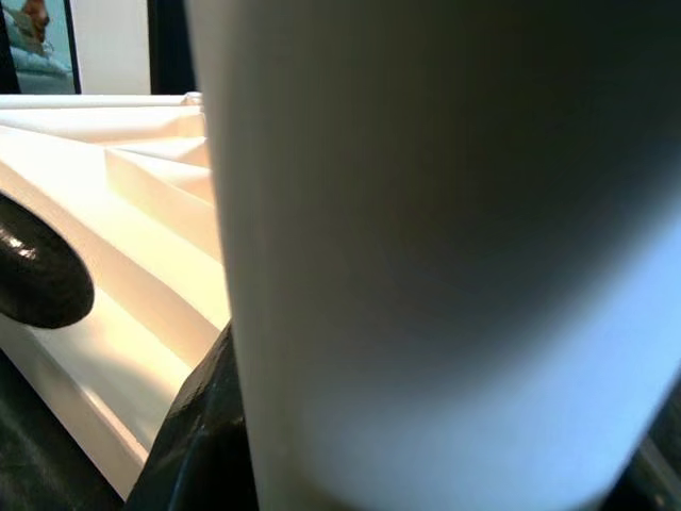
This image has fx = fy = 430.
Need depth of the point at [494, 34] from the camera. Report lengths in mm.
40 mm

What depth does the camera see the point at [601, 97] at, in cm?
4.2 cm

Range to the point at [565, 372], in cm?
5.5 cm

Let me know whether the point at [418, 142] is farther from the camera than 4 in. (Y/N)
N

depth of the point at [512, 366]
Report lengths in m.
0.054 m

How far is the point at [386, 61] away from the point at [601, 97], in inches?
0.9 in

